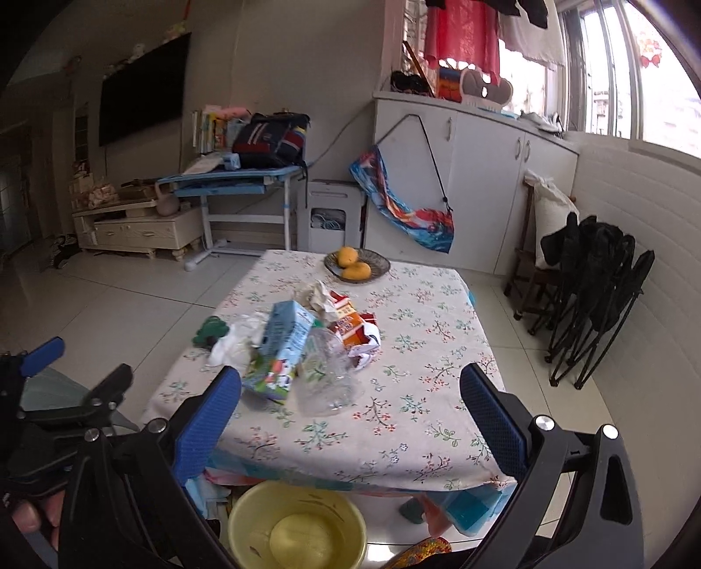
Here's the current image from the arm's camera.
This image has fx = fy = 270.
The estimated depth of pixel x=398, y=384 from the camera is 35.0 centimeters.
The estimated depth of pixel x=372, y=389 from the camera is 34.2 centimeters.
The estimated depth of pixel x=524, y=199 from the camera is 118.8 centimeters.
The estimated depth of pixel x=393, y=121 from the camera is 110.2 centimeters.
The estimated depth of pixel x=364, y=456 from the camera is 25.6 centimeters.
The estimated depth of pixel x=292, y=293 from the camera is 52.4 centimeters.
